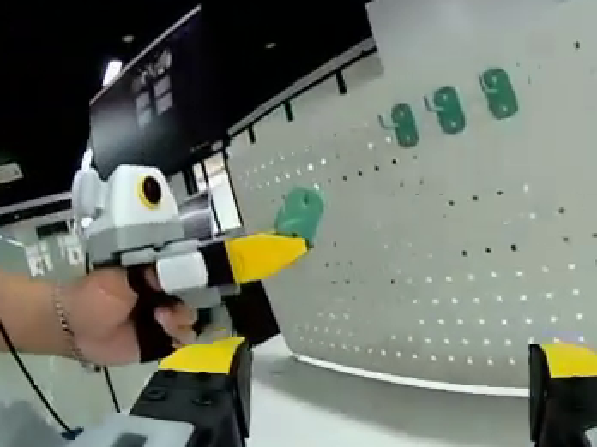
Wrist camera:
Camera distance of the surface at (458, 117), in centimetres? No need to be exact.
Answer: 29 centimetres
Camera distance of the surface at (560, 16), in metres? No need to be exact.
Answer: 0.19 metres
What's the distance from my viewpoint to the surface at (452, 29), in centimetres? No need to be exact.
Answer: 235 centimetres
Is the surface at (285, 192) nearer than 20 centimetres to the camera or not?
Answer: no
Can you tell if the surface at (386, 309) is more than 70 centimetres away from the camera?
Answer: no
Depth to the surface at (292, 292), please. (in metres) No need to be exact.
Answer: 0.58 metres
